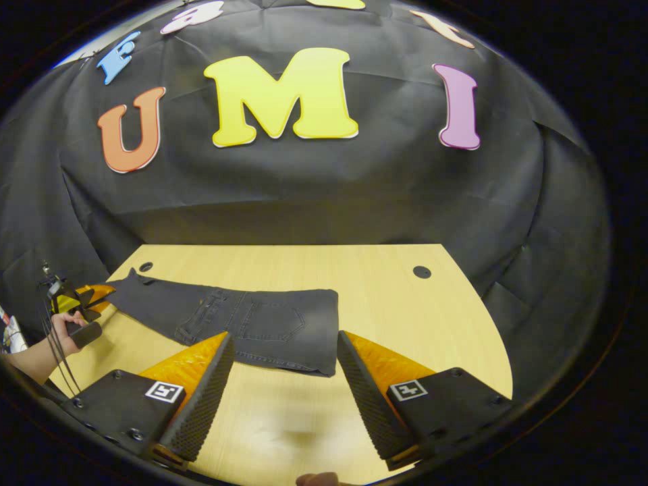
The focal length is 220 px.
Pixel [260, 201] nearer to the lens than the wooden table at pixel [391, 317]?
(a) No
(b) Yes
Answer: a
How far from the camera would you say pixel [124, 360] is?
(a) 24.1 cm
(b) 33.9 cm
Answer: a
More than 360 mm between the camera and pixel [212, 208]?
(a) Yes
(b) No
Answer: a
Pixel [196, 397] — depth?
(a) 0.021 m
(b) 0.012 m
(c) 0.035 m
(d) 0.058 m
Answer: d
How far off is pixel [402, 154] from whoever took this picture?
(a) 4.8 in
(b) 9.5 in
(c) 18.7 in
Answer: c
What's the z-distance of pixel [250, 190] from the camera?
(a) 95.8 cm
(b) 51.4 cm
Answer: b
